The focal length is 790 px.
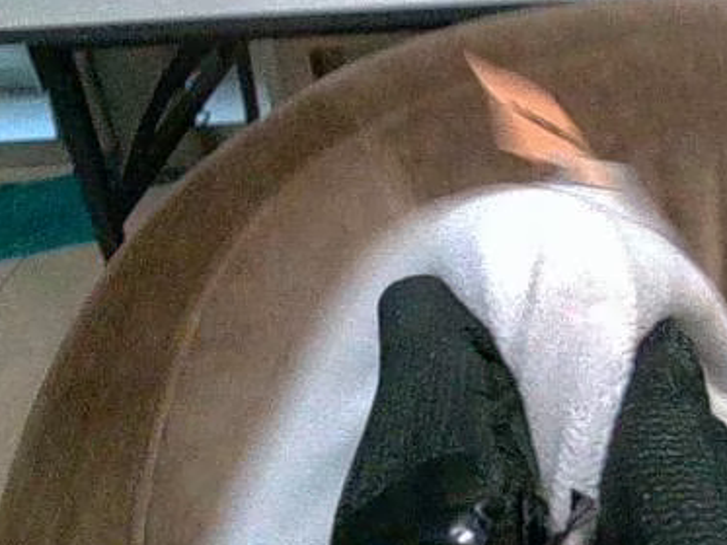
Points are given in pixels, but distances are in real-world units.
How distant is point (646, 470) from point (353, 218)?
0.420 m

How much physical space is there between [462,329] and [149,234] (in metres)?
0.419

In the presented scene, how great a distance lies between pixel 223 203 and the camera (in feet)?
1.539

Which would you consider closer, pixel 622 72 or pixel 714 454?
pixel 714 454

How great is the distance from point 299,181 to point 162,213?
0.264ft

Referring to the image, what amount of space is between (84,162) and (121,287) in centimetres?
41.1

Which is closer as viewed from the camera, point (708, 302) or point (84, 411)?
point (708, 302)

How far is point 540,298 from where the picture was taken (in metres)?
0.074

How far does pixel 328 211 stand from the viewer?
0.473m

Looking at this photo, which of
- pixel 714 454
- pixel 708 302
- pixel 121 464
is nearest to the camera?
pixel 714 454

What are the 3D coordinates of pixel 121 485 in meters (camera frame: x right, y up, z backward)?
(-0.113, -0.101, -0.397)

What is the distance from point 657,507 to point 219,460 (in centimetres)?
38.0

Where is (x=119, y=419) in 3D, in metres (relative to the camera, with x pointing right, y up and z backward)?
(-0.117, -0.071, -0.407)

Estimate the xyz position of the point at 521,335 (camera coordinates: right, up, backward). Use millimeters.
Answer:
(15, -6, -72)

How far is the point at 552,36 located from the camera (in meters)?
0.515

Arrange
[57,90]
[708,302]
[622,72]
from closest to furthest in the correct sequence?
[708,302] < [622,72] < [57,90]

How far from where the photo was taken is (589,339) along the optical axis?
70 mm

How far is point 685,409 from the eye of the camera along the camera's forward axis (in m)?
0.063

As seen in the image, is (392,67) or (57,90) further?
(57,90)

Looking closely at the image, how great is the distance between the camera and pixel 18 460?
1.375ft

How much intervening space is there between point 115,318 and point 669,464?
16.00 inches

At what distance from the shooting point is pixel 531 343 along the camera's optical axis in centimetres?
7.1

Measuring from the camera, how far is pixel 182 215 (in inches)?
18.49
